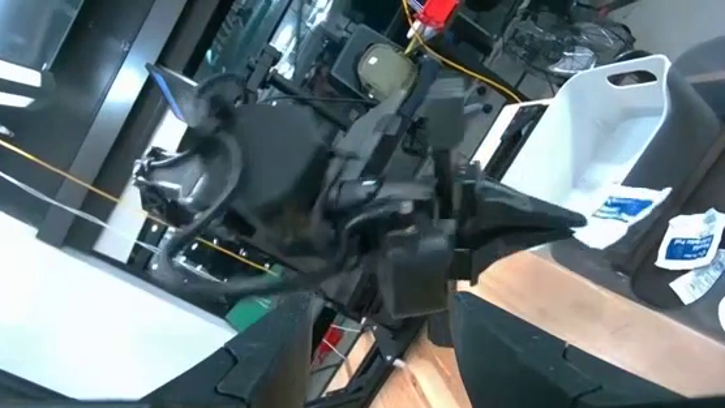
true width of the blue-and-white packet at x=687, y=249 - 3.9 cm.
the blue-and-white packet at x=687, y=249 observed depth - 32.2 cm.
